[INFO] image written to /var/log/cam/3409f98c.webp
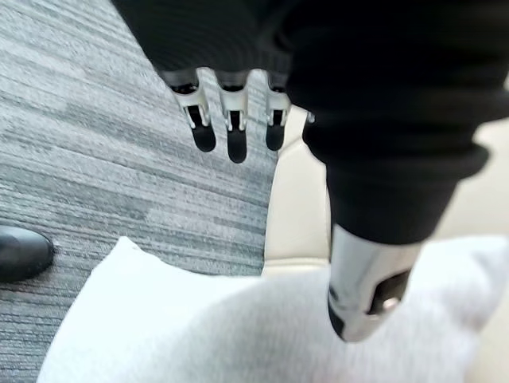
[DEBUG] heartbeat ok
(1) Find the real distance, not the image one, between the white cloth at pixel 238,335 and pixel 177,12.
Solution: 11.9 cm
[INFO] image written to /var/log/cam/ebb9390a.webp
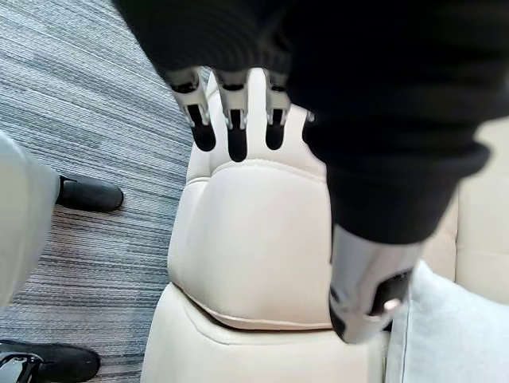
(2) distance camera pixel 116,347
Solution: 53.0 cm
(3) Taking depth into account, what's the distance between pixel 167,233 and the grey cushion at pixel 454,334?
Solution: 57.9 cm
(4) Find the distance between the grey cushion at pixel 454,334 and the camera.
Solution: 32.3 cm
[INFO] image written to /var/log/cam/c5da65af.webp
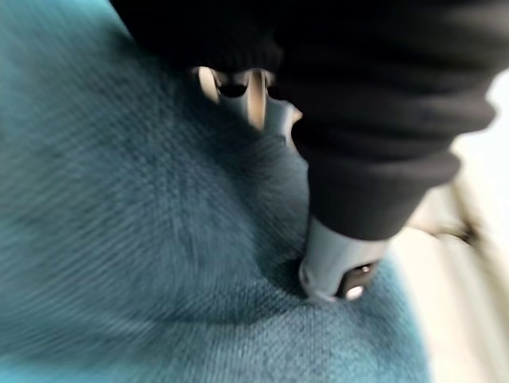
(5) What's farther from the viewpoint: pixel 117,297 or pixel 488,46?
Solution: pixel 117,297
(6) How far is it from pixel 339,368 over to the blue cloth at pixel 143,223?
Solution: 9.6 cm
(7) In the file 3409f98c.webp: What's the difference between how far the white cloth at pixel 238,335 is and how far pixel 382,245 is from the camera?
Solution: 4.4 cm
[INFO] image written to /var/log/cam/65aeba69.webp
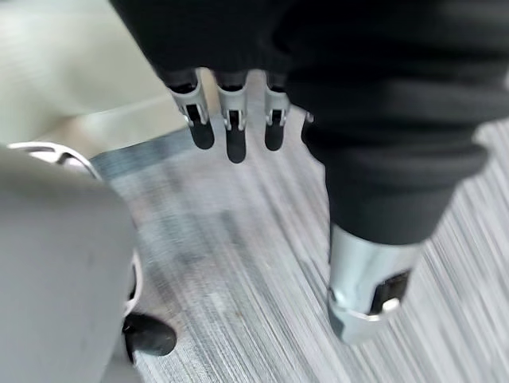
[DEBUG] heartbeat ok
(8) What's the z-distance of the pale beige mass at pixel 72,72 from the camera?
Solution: 27.1 cm
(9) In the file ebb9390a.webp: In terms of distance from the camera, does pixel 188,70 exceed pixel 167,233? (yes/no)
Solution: no
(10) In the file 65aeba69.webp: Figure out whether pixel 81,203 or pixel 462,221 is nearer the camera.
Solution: pixel 81,203
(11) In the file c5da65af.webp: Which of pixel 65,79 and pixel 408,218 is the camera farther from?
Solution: pixel 65,79
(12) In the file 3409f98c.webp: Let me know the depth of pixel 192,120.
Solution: 16.0 cm
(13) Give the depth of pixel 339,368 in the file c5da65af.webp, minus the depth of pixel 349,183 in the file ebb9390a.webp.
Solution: 2.7 cm
